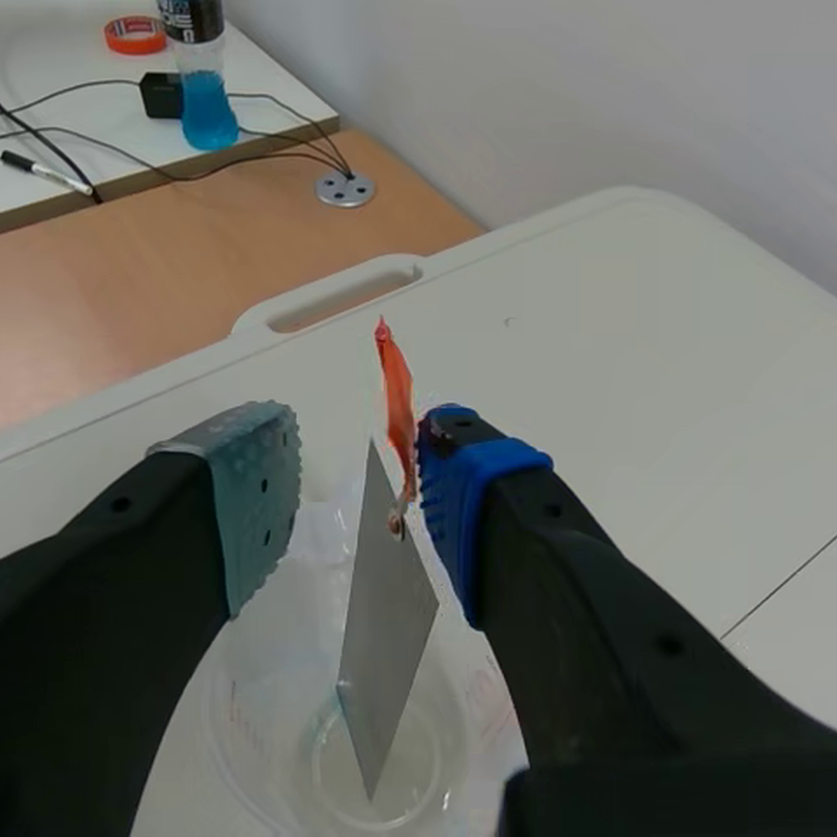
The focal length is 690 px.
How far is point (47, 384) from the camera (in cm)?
62.4
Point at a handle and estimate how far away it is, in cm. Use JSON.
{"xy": [340, 292], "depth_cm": 42.3}
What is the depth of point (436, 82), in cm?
76.9
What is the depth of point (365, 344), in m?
0.386
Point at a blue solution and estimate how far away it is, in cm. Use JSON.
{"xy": [210, 122], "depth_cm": 85.2}
